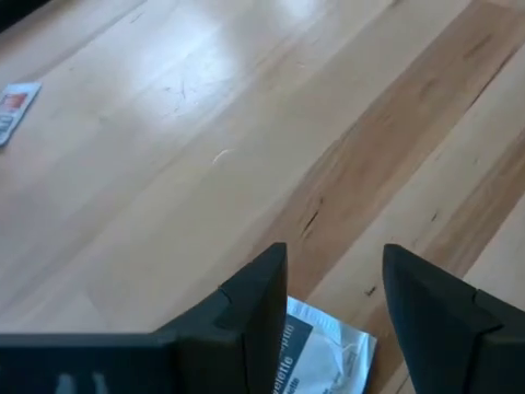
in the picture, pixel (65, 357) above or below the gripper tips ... below
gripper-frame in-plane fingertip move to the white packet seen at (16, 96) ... left: 0.224 m, then up: 0.039 m
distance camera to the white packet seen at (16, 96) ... 0.256 m
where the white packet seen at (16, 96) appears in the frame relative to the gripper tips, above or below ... above
